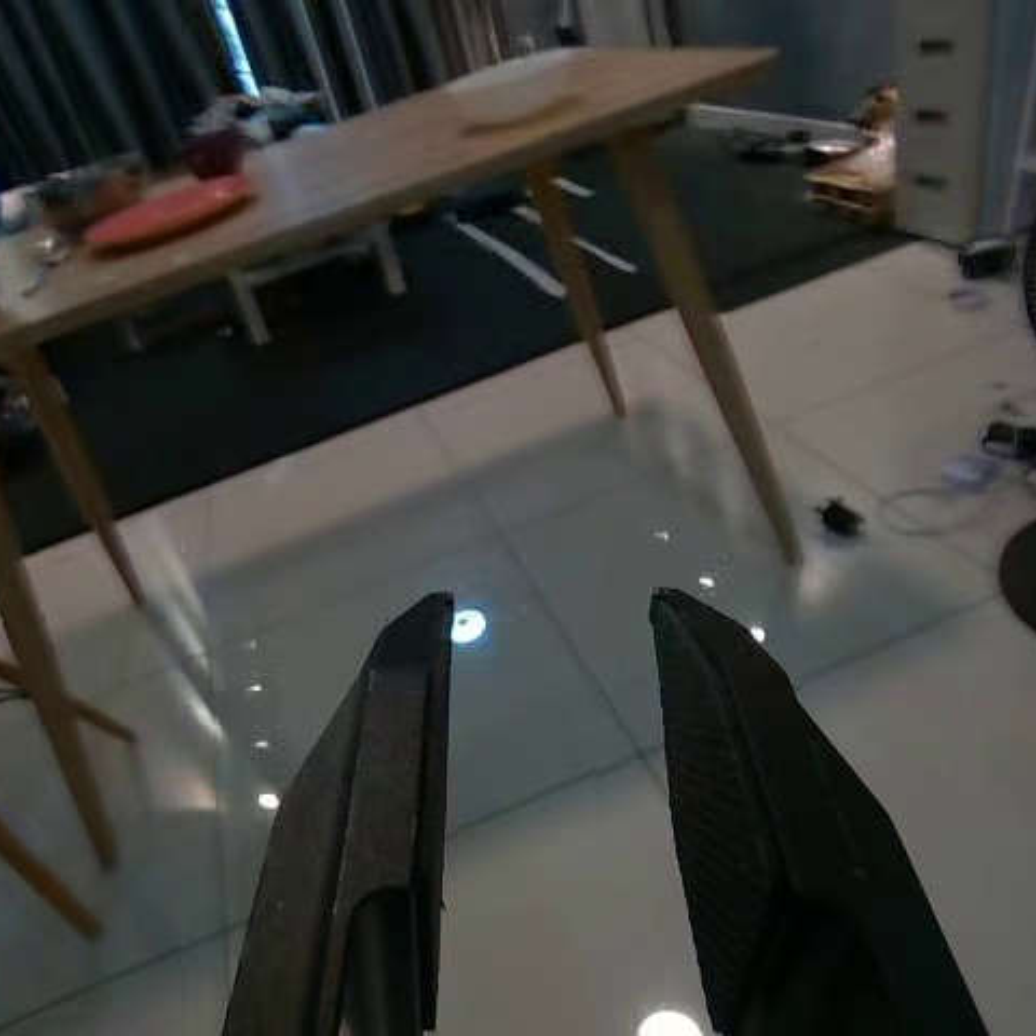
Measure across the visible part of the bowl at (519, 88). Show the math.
True size ≈ 13.1 cm
Edge pixels: (458, 106), (570, 74)
Size in the image = √((570 - 458)² + (106 - 74)²) = 116 px
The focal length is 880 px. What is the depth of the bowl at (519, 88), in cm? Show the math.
Distance from the camera = focal length · true size / size in the image = 880 · 13.1 / 116 = 99.4 cm
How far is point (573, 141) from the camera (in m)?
0.898
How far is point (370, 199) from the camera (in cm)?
87.6
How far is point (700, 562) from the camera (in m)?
1.353
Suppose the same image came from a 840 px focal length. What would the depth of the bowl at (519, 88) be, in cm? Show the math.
Distance from the camera = focal length · true size / size in the image = 840 · 13.1 / 116 = 94.9 cm
